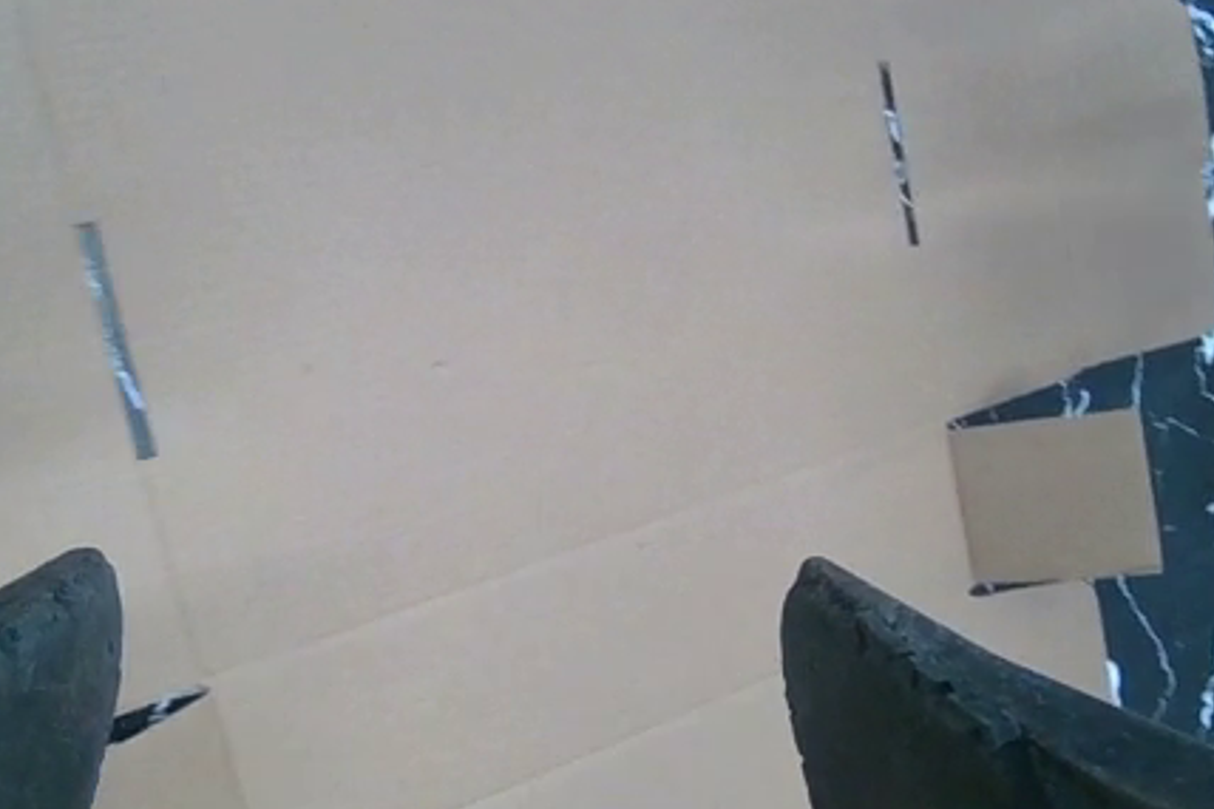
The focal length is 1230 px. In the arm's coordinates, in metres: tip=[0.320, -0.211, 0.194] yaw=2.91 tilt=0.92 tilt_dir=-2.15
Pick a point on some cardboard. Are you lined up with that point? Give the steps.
Cardboard: pixel (560, 344)
Going straight down, the gripper lands at: (164, 476)
Error right in the image ≈ 0.111 m
Error up in the image ≈ 0.034 m
Image right, in the arm's axes = (cos(yaw), sin(yaw)) = (cos(2.91), sin(2.91)) = (-0.973, 0.230)
Image up, in the arm's axes = (-sin(yaw), cos(yaw)) = (-0.230, -0.973)
Move = error right × image right + error up × image up = 0.111 × (-0.973, 0.230) + 0.034 × (-0.230, -0.973) = (-0.116, -0.008) m
Target = tip + move = (0.320, -0.211) + (-0.116, -0.008) = (0.204, -0.219) m
Distance to move = √((-0.116)² + (-0.008)²) = 0.116 m
Lined up (within 0.02 m)? 0.116 ≥ 0.02, so no
